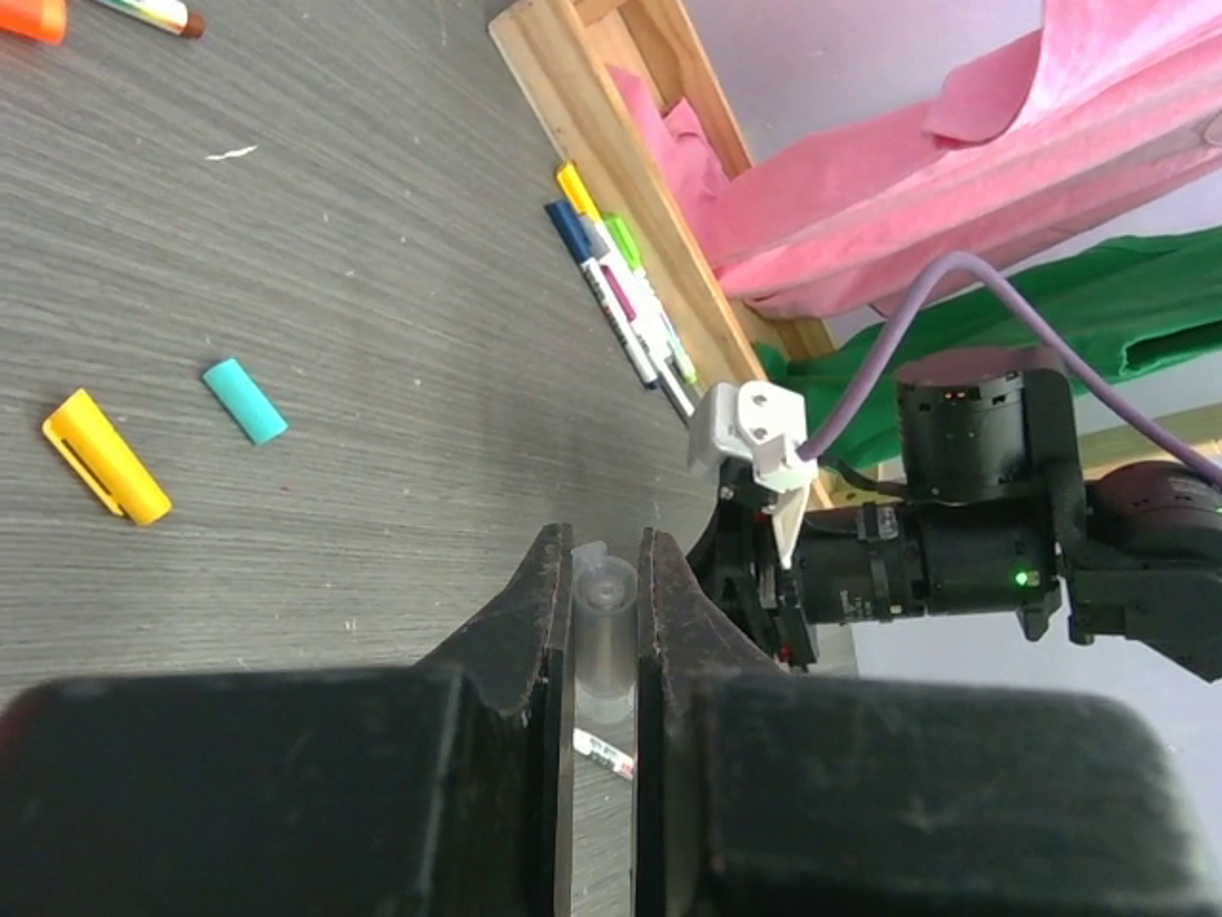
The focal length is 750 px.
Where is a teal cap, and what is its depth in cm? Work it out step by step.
Location: (245, 402)
Opposite edges: (213, 363), (274, 438)
Size in pixels = sqrt((274 - 213)^2 + (438 - 363)^2) = 97 px
Physical size: about 3.1 cm
Distance = focal length * physical size / size in pixels = 750 * 3.1 / 97 = 24.0 cm
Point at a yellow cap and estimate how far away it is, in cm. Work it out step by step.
Location: (105, 455)
Opposite edges: (59, 405), (150, 523)
Size in pixels = sqrt((150 - 59)^2 + (523 - 405)^2) = 149 px
Physical size: about 4.0 cm
Distance = focal length * physical size / size in pixels = 750 * 4.0 / 149 = 20.1 cm
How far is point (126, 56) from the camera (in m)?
0.256
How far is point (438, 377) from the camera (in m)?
0.349
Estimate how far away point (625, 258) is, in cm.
51.3
